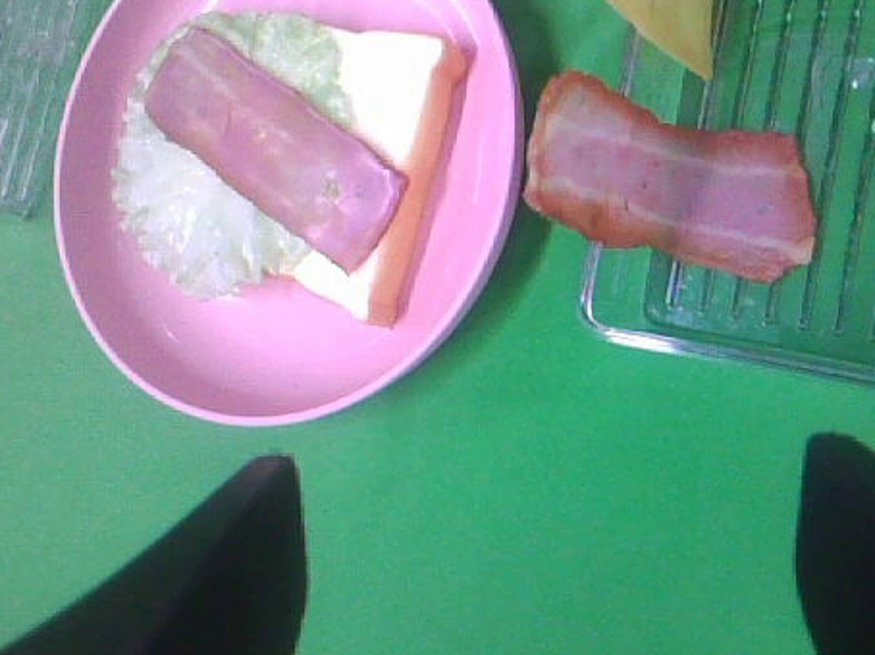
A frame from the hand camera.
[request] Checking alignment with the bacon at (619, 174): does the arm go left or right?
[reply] Right.
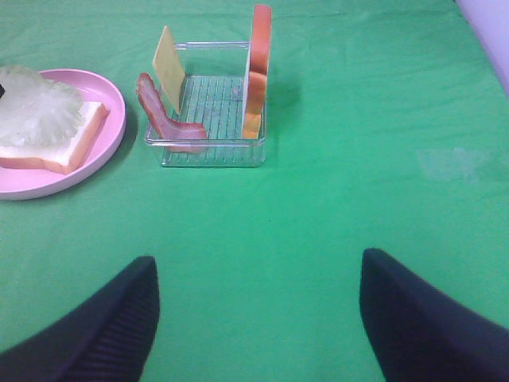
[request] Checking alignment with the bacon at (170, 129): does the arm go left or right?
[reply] Left.
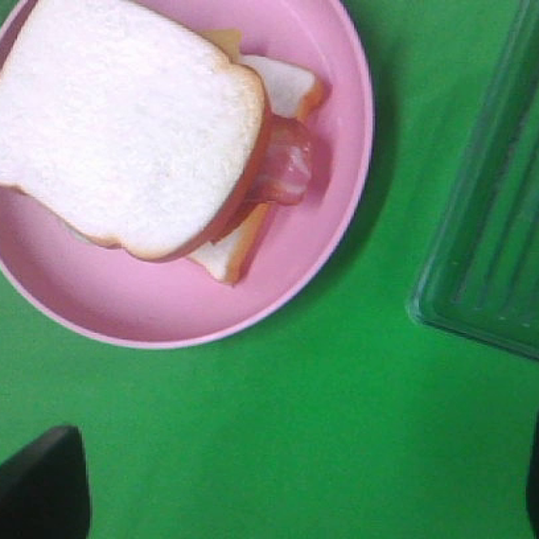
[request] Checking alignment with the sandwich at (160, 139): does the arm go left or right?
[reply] Left.
